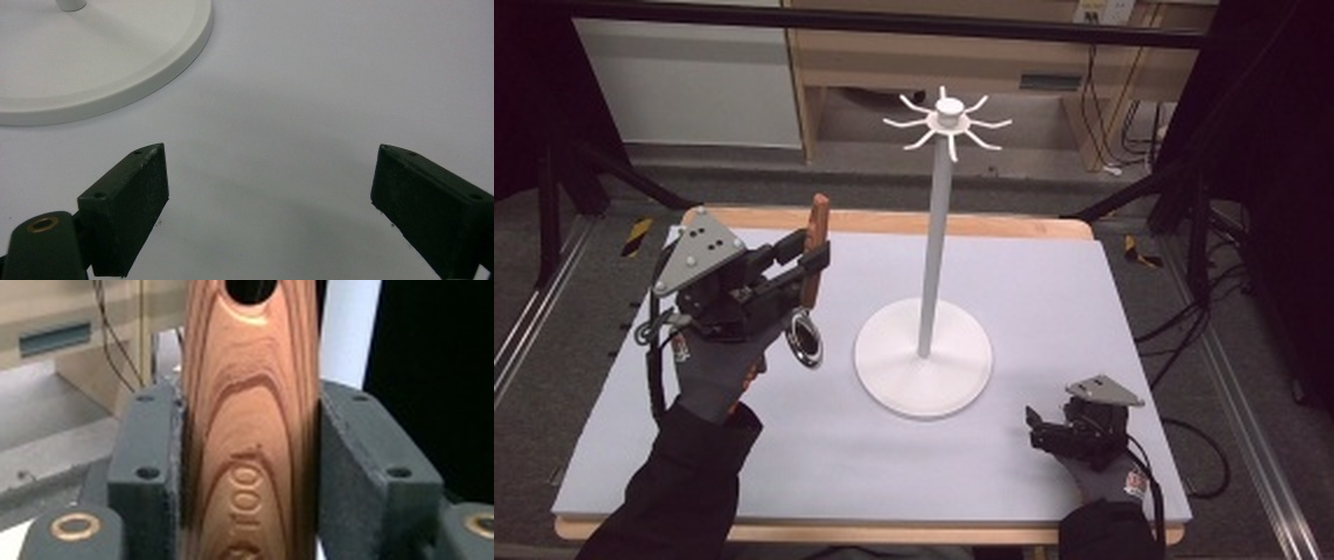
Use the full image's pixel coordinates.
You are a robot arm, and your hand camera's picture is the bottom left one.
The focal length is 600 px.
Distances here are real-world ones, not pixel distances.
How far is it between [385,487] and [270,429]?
24 millimetres

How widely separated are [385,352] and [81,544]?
1.47 m

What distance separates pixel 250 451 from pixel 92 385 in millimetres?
2044

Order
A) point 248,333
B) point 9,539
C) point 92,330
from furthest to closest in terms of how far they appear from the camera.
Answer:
point 92,330
point 9,539
point 248,333

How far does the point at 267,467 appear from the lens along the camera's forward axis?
0.318 feet

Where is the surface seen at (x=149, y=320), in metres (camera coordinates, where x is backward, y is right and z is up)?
(-1.791, -0.300, 0.306)

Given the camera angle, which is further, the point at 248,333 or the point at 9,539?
the point at 9,539

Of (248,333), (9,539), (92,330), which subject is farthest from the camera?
(92,330)

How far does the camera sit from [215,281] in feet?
0.31

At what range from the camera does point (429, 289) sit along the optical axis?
1.34 m

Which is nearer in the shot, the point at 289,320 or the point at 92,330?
the point at 289,320

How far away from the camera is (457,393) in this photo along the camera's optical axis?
4.521ft

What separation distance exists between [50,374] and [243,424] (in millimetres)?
2284

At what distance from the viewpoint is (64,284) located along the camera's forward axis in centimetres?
155.2

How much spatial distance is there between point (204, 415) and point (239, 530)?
0.02 metres

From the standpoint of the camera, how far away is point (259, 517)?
0.320ft

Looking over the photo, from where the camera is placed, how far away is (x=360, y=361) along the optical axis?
230 millimetres

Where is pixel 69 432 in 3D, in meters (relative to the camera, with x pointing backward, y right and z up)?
(-1.888, -0.576, -0.040)

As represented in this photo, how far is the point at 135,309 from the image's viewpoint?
5.704 ft

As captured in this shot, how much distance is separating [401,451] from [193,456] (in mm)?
34

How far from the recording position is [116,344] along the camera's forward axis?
1.75 meters

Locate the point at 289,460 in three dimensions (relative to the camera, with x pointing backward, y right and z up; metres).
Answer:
(-0.098, 0.007, -0.006)
